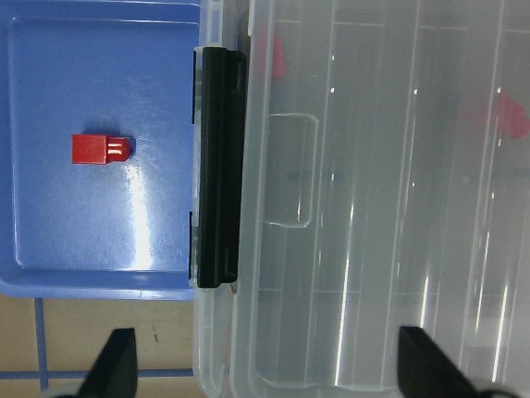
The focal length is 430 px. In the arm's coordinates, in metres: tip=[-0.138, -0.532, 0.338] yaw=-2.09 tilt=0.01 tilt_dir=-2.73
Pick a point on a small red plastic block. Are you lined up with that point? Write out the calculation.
Small red plastic block: pixel (91, 148)
Where the gripper would land: (244, 195)
Gap right in the image ≈ -0.161 m
Gap up in the image ≈ 0.058 m
Image right, in the arm's axes = (cos(yaw), sin(yaw)) = (cos(-2.09), sin(-2.09)) = (-0.496, -0.868)
Image up, in the arm's axes = (-sin(yaw), cos(yaw)) = (0.868, -0.496)
Move = gap right * image right + gap up * image up = -0.161 * (-0.496, -0.868) + 0.058 * (0.868, -0.496) = (0.130, 0.111) m
Target = tip + move = (-0.138, -0.532) + (0.130, 0.111) = (-0.008, -0.421) m
Distance to move = sqrt(0.130^2 + 0.111^2) = 0.171 m
Lined up (within 0.02 m)? 0.171 >= 0.02, so no
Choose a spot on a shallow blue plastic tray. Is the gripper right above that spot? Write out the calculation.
Shallow blue plastic tray: pixel (70, 60)
Where the gripper would land: (244, 195)
Gap right in the image ≈ -0.189 m
Gap up in the image ≈ 0.153 m
Image right, in the arm's axes = (cos(yaw), sin(yaw)) = (cos(-2.09), sin(-2.09)) = (-0.496, -0.868)
Image up, in the arm's axes = (-sin(yaw), cos(yaw)) = (0.868, -0.496)
Move = gap right * image right + gap up * image up = -0.189 * (-0.496, -0.868) + 0.153 * (0.868, -0.496) = (0.227, 0.088) m
Target = tip + move = (-0.138, -0.532) + (0.227, 0.088) = (0.089, -0.444) m
Distance to move = sqrt(0.227^2 + 0.088^2) = 0.243 m
Lined up (within 0.02 m)? 0.243 >= 0.02, so no
